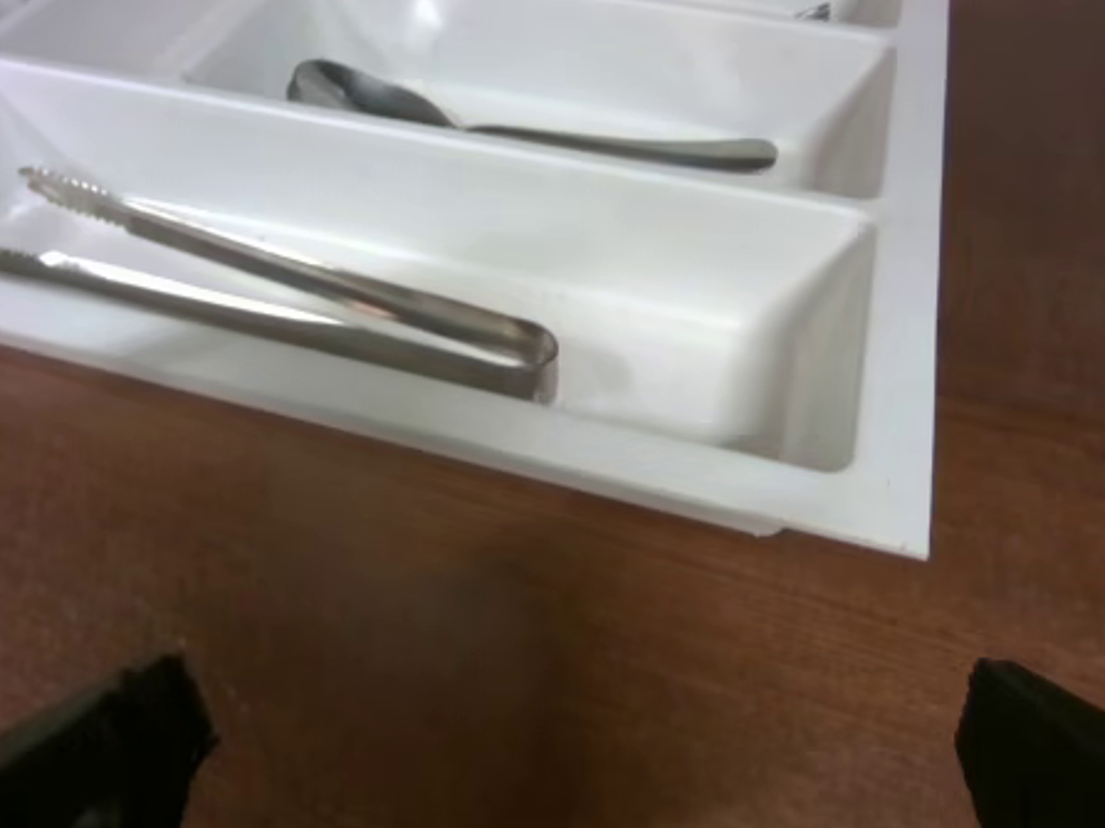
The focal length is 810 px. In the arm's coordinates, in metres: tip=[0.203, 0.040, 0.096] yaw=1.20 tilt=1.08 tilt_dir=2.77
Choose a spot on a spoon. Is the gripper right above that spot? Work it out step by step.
Spoon: at (330, 85)
Where the gripper would land: below the picture
Error right in the picture ≈ -0.097 m
Error up in the picture ≈ 0.258 m
Picture right, in the arm's axes = (cos(yaw), sin(yaw)) = (cos(1.20), sin(1.20)) = (0.362, 0.932)
Picture up, in the arm's axes = (-sin(yaw), cos(yaw)) = (-0.932, 0.362)
Move = error right * picture right + error up * picture up = -0.097 * (0.362, 0.932) + 0.258 * (-0.932, 0.362) = (-0.276, 0.003) m
Goal = tip + move = (0.203, 0.040) + (-0.276, 0.003) = (-0.073, 0.043) m
Length of the move = sqrt((-0.276)^2 + 0.003^2) = 0.276 m
Lined up (within 0.02 m)? 0.276 >= 0.02, so no
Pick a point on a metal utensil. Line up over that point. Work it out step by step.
Metal utensil: at (500, 354)
Where the gripper would land: below the picture
Error right in the picture ≈ -0.024 m
Error up in the picture ≈ 0.139 m
Picture right, in the arm's axes = (cos(yaw), sin(yaw)) = (cos(1.20), sin(1.20)) = (0.362, 0.932)
Picture up, in the arm's axes = (-sin(yaw), cos(yaw)) = (-0.932, 0.362)
Move = error right * picture right + error up * picture up = -0.024 * (0.362, 0.932) + 0.139 * (-0.932, 0.362) = (-0.138, 0.028) m
Goal = tip + move = (0.203, 0.040) + (-0.138, 0.028) = (0.065, 0.068) m
Length of the move = sqrt((-0.138)^2 + 0.028^2) = 0.141 m
Lined up before moving (within 0.02 m)? 0.141 >= 0.02, so no
